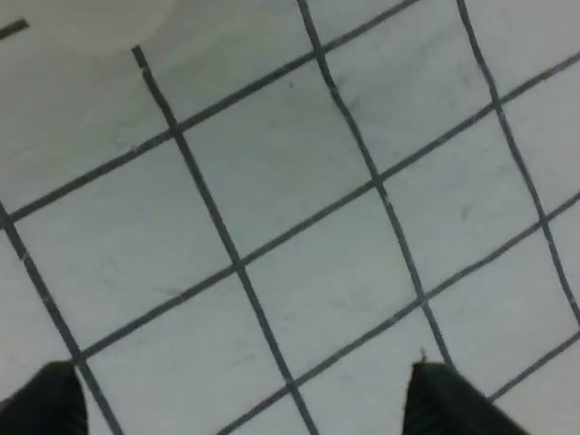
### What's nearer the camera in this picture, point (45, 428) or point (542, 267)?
point (45, 428)

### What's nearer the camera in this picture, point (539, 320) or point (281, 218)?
point (281, 218)

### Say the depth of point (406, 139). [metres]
0.249 meters

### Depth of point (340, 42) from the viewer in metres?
0.239 meters

